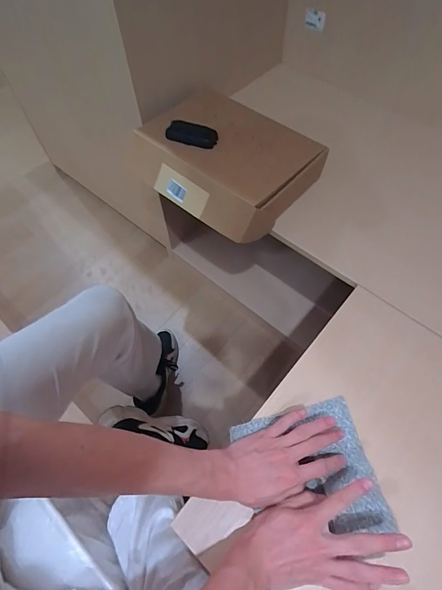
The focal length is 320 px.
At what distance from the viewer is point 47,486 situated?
29.2cm

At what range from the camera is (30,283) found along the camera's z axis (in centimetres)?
125.1

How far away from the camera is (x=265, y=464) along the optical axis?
43.0 centimetres

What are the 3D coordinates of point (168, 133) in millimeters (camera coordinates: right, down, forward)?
(-116, -358, 710)

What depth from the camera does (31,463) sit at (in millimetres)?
282

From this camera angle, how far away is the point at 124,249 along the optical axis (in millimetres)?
1280

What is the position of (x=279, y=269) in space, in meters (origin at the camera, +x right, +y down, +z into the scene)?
(0.218, -0.095, 1.195)

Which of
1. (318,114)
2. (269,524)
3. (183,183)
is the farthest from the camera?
(318,114)

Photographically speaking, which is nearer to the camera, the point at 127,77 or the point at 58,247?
the point at 127,77

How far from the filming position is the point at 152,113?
0.96m

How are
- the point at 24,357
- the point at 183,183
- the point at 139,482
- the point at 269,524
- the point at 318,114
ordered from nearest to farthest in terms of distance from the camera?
the point at 139,482, the point at 269,524, the point at 24,357, the point at 183,183, the point at 318,114

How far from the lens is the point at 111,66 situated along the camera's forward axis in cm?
69.2

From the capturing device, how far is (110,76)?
2.399 feet

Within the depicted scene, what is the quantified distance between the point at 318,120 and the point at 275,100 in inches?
6.91

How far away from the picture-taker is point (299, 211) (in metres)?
1.24

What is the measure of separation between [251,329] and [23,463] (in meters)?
0.89

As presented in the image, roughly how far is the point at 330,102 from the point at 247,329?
2.812ft

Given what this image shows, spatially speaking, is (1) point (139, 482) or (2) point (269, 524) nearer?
(1) point (139, 482)

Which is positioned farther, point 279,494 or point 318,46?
point 318,46

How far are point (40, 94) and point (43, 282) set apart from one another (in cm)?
65.5

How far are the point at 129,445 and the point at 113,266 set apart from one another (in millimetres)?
996

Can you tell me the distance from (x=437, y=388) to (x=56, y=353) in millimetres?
630

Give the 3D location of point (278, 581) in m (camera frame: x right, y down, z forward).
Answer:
(0.067, 0.334, 0.375)
